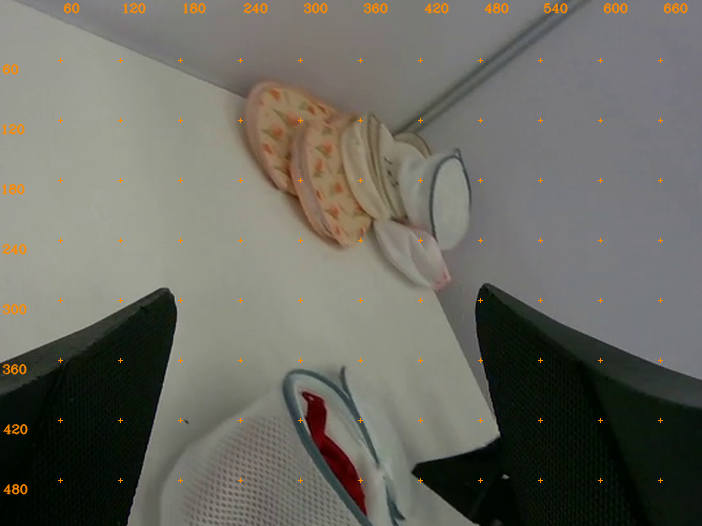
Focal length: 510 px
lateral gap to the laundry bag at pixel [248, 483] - Left 1.9 inches
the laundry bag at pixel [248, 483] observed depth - 12.6 inches
